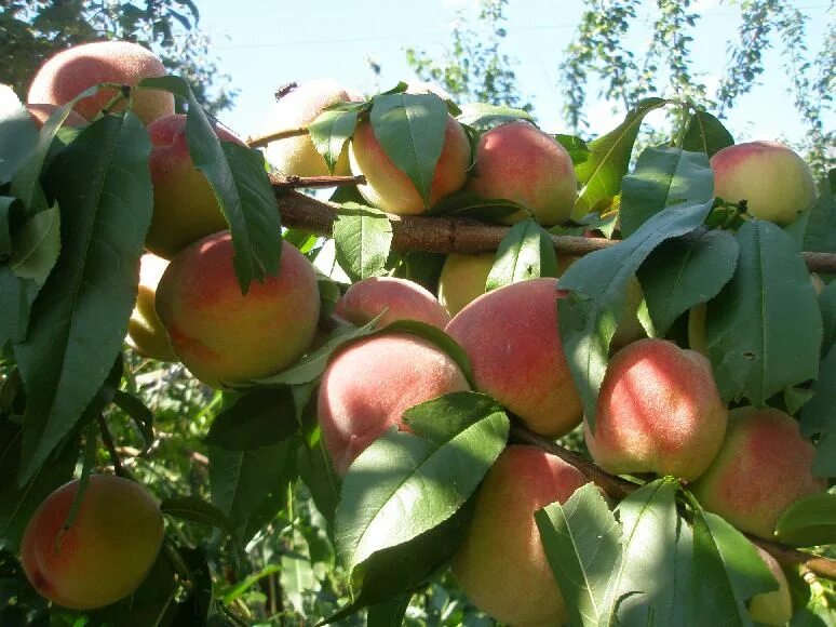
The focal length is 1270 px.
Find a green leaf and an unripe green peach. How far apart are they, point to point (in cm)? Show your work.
Green leaf: pixel (86, 278), depth ≈ 45.9 cm
Unripe green peach: pixel (236, 316), depth ≈ 51.9 cm
Offset in the image plane ≈ 4.7 cm
Depth offset = 51.9 − 45.9 = 6.0 cm
Distance = √(offset in the image plane² + depth offset²) = √(4.7² + 6.0²) = 7.6 cm
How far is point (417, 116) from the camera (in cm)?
56.9
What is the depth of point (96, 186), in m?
0.477
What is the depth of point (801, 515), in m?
0.444
